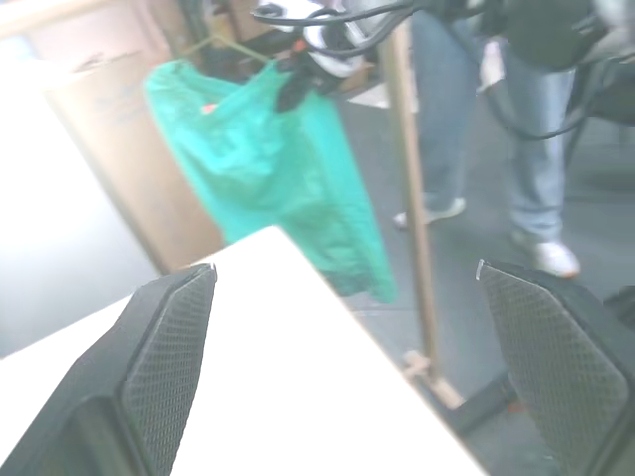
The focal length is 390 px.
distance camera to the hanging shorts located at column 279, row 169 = 54 centimetres
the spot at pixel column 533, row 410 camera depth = 8 centimetres
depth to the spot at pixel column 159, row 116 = 52 centimetres
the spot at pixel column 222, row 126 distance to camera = 52 centimetres
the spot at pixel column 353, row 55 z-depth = 36 centimetres
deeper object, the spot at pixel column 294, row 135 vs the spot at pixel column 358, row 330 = the spot at pixel column 294, row 135
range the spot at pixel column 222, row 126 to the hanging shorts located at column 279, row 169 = 9 centimetres
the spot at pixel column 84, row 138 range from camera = 92 centimetres
